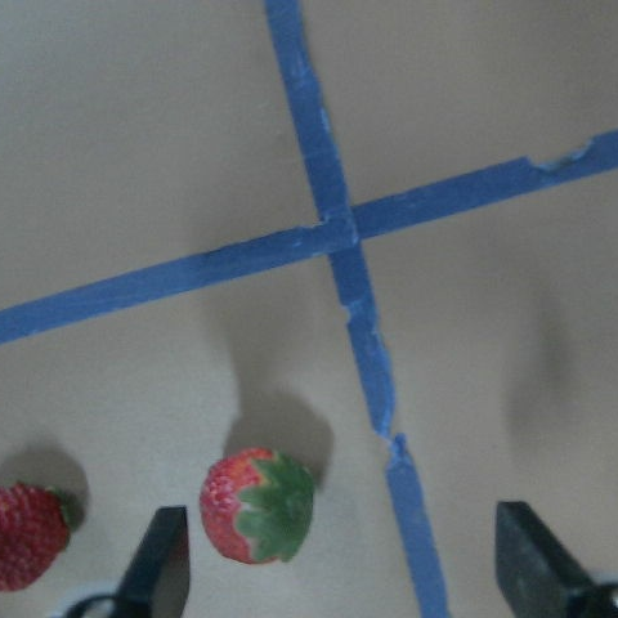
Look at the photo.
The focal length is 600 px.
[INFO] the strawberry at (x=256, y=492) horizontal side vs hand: left
